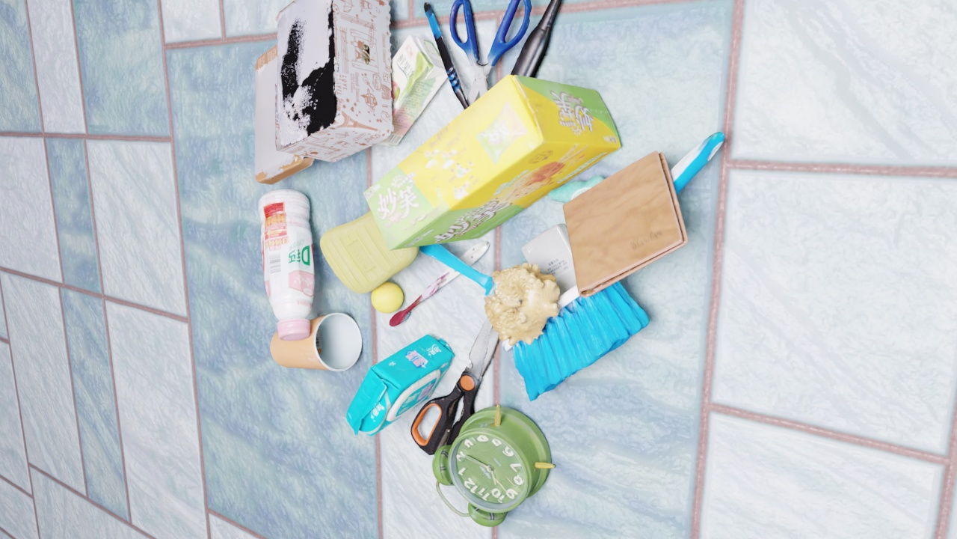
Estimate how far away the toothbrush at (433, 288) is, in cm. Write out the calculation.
Edge pixels: (389, 324), (488, 242)
Physical span across the view ≈ 15.7 cm
Apparent span = √((488 − 389)² + (324 − 242)²) = 129 px
Focal length ≈ 690 px
Depth = focal length × physical span ÷ apparent span = 690 × 15.7 ÷ 129 = 84.0 cm
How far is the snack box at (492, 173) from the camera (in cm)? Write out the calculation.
Edge pixels: (380, 233), (599, 93)
Physical span across the view ≈ 25.7 cm
Apparent span = √((599 − 380)² + (233 − 93)²) = 260 px
Depth = focal length × physical span ÷ apparent span = 690 × 25.7 ÷ 260 = 68.2 cm
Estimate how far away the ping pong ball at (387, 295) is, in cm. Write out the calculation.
Edge pixels: (370, 297), (404, 297)
Physical span across the view ≈ 4.4 cm
Apparent span = 404 − 370 = 34 px
Depth = focal length × physical span ÷ apparent span = 690 × 4.4 ÷ 34 = 89.3 cm
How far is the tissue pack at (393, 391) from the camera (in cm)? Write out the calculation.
Edge pixels: (346, 419), (451, 349)
Physical span across the view ≈ 15.1 cm
Apparent span = √((451 − 346)² + (419 − 349)²) = 126 px
Depth = focal length × physical span ÷ apparent span = 690 × 15.1 ÷ 126 = 82.7 cm
